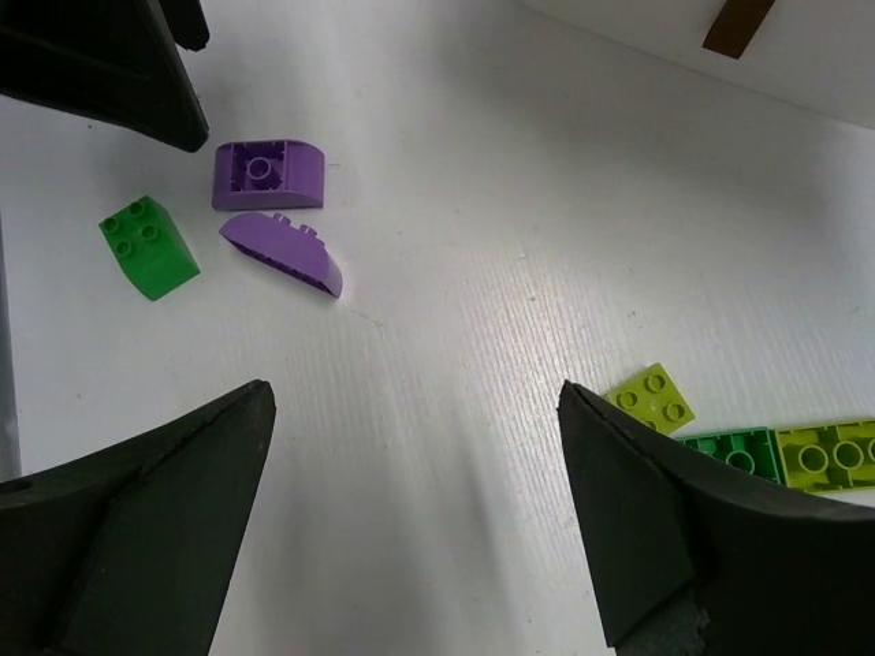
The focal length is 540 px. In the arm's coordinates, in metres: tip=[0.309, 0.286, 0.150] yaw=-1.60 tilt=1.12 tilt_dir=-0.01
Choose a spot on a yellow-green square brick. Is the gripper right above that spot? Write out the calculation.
Yellow-green square brick: pixel (652, 399)
Where the gripper would land: (434, 427)
Offset right in the picture ≈ 0.107 m
Offset up in the picture ≈ 0.013 m
Picture right, in the arm's axes = (cos(yaw), sin(yaw)) = (cos(-1.60), sin(-1.60)) = (-0.029, -1.000)
Picture up, in the arm's axes = (-sin(yaw), cos(yaw)) = (1.000, -0.029)
Move = offset right × picture right + offset up × picture up = 0.107 × (-0.029, -1.000) + 0.013 × (1.000, -0.029) = (0.010, -0.107) m
New position = tip + move = (0.309, 0.286) + (0.010, -0.107) = (0.319, 0.179) m
Distance to move = √(0.010² + (-0.107)²) = 0.107 m
Lined up (within 0.02 m)? 0.107 ≥ 0.02, so no
